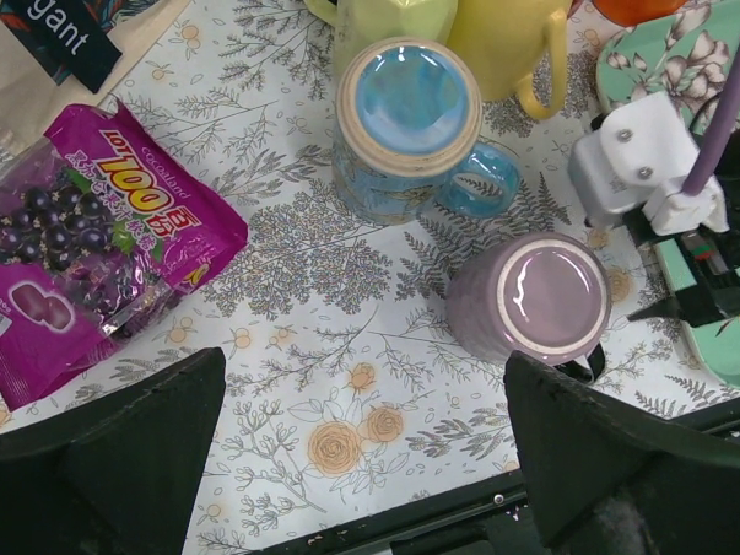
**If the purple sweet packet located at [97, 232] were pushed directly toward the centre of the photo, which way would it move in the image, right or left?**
Right.

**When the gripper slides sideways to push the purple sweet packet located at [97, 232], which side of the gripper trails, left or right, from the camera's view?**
Right.

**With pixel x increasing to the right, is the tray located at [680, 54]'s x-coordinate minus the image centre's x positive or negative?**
Positive.

